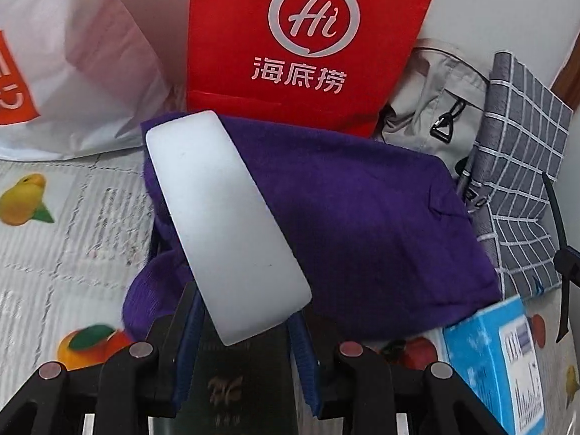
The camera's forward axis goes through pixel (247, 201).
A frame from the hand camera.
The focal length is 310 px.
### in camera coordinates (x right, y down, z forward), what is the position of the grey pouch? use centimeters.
24.1, -14.3, 31.8

